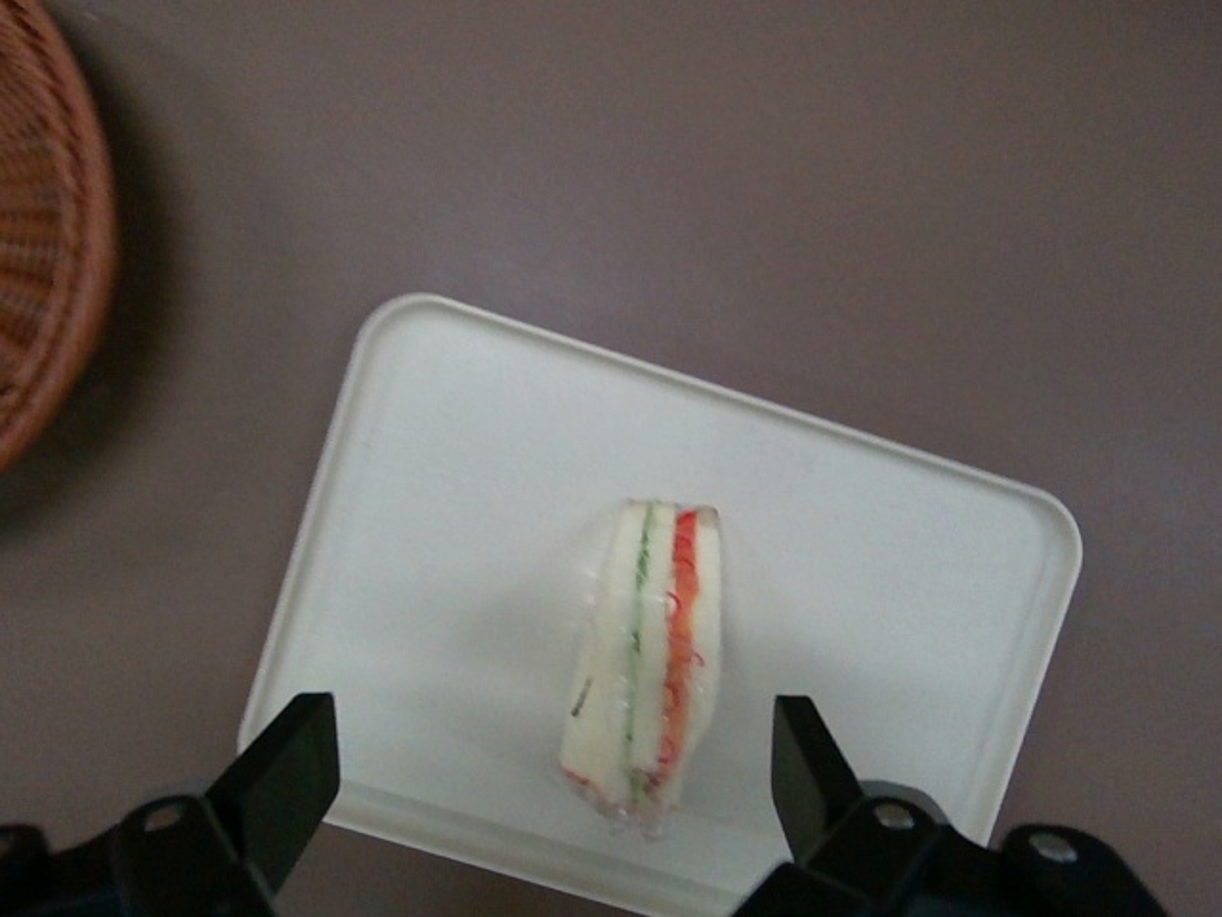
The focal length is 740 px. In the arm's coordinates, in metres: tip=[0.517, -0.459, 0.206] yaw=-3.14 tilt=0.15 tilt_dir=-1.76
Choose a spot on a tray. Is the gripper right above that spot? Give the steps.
Tray: pixel (459, 497)
Going straight down, the gripper lands at: (578, 566)
Offset right in the picture ≈ -0.059 m
Offset up in the picture ≈ 0.035 m
Picture right, in the arm's axes = (cos(yaw), sin(yaw)) = (cos(-3.14), sin(-3.14)) = (-1.000, -0.002)
Picture up, in the arm's axes = (-sin(yaw), cos(yaw)) = (0.002, -1.000)
Move = offset right × picture right + offset up × picture up = -0.059 × (-1.000, -0.002) + 0.035 × (0.002, -1.000) = (0.059, -0.035) m
Target = tip + move = (0.517, -0.459) + (0.059, -0.035) = (0.576, -0.494) m
Length of the move = √(0.059² + (-0.035)²) = 0.069 m
Lined up (within 0.02 m)? 0.069 ≥ 0.02, so no
